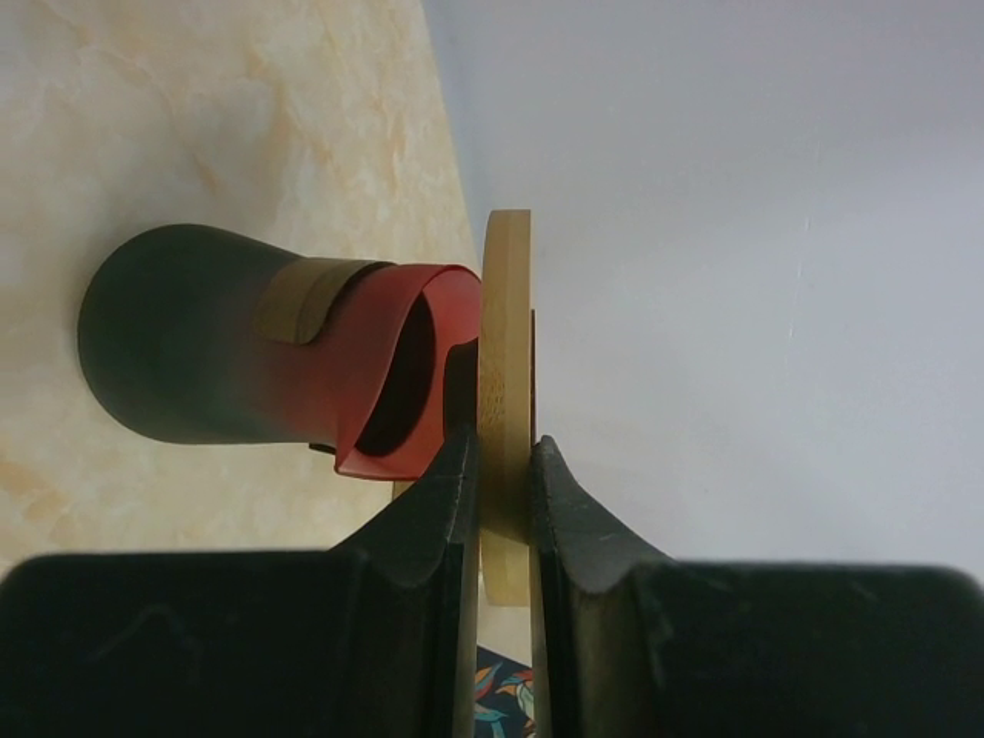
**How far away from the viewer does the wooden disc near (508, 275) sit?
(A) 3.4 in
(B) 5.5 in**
B

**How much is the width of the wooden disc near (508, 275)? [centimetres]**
1.1 cm

